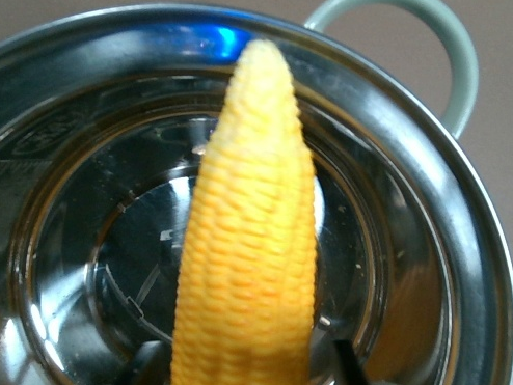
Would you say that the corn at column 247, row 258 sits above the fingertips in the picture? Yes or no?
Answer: Yes.
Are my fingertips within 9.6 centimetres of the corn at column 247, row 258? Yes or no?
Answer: Yes.
